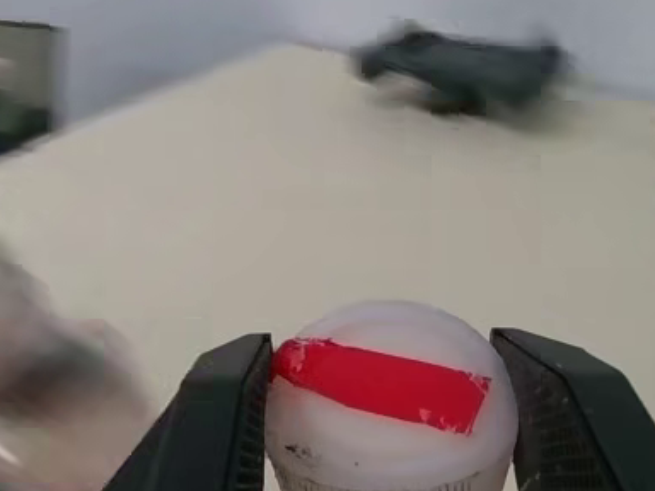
The white cap at x=391, y=428 is at a depth of 79 millimetres.
The surface at x=63, y=135 appears at a camera distance of 777 millimetres.
A string stretched from the surface at x=345, y=386 to the white cap at x=391, y=428 would measure 8 millimetres.
